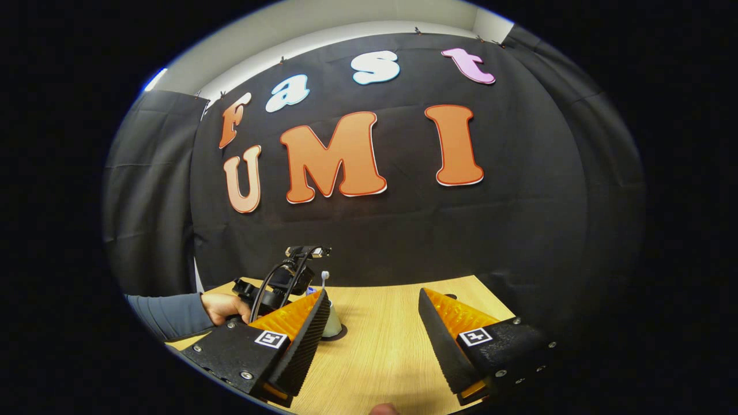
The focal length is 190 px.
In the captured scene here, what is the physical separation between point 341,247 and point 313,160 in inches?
13.85

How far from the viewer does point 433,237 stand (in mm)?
581

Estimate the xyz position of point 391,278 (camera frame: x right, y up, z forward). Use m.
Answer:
(0.085, -0.208, 0.637)

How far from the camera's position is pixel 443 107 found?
47.8 cm

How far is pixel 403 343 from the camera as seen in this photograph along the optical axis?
1.160 ft

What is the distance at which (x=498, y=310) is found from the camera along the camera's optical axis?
37.7cm

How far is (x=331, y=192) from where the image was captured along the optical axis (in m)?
0.604

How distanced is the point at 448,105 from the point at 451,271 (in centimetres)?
64.6

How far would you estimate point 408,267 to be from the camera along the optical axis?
0.618 metres

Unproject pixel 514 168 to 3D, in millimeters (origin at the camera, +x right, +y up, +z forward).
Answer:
(500, 222, 477)

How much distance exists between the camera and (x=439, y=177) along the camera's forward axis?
21.10 inches

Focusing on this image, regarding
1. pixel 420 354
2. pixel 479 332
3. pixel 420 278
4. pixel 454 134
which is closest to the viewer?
pixel 479 332

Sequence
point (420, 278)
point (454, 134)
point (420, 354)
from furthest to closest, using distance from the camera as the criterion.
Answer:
point (420, 278) > point (454, 134) > point (420, 354)

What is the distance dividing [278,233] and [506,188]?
855mm

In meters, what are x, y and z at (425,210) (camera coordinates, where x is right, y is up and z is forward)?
(0.182, 0.054, 0.566)

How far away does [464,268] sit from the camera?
588mm

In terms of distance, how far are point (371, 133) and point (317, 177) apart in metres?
0.241

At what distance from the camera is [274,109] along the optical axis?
59.5 centimetres

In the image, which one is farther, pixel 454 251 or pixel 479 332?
pixel 454 251

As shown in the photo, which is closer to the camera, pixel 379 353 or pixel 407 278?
pixel 379 353

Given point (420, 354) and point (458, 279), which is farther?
point (458, 279)

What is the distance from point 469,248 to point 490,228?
106mm

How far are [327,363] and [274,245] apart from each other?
566 mm
